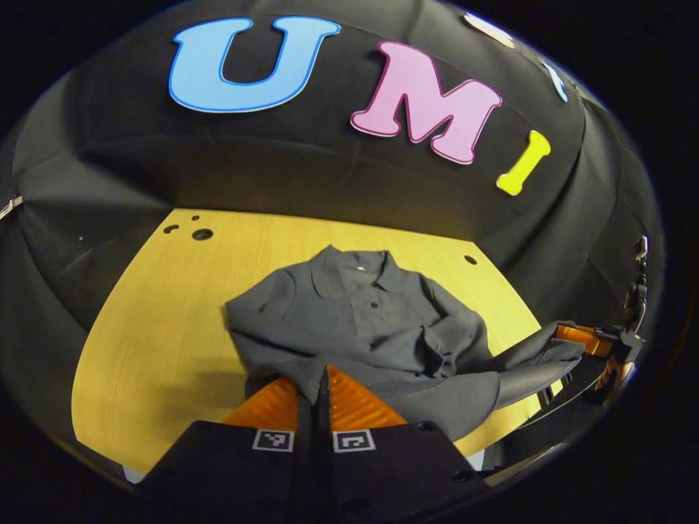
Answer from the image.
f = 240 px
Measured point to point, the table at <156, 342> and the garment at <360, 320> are 37 centimeters apart.
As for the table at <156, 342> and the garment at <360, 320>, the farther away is the garment.
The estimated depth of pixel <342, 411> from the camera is 8 centimeters.
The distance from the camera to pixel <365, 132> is 40 centimeters.
